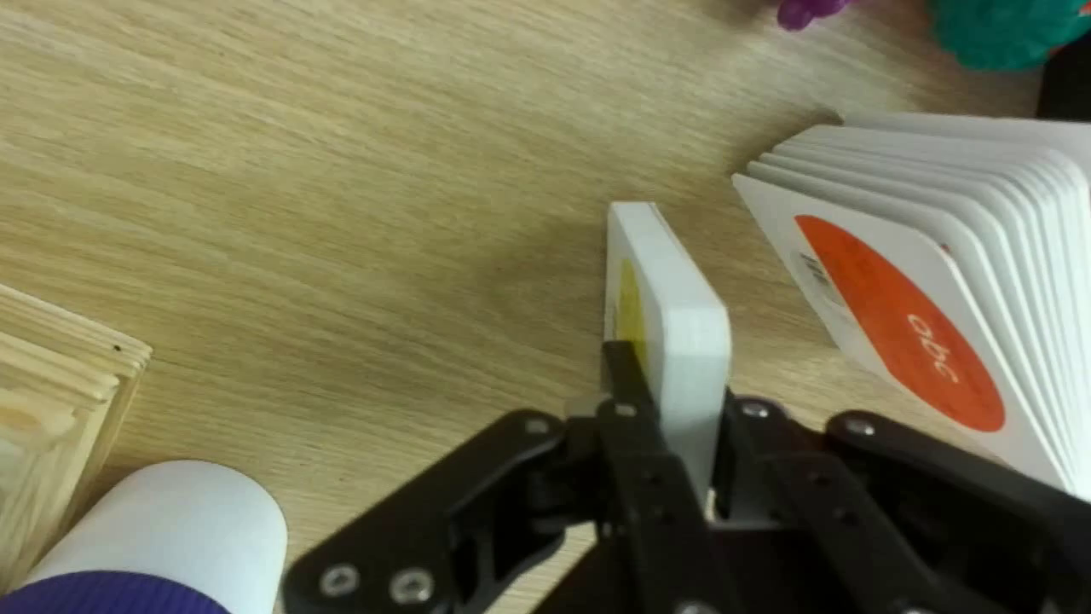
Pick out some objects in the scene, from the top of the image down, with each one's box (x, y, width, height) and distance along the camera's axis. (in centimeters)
- white orange card: [734, 165, 348, 327], 16.2 cm
- wooden tray: [0, 286, 152, 307], 17.6 cm

